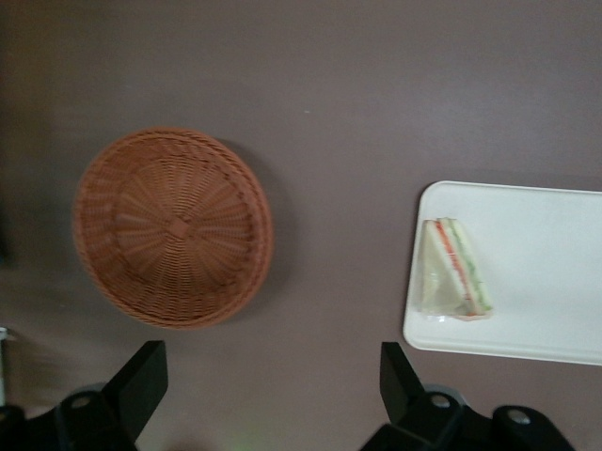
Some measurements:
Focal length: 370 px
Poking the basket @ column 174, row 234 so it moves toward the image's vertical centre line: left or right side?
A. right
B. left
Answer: B.
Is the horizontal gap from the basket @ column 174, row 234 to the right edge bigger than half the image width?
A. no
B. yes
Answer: B.
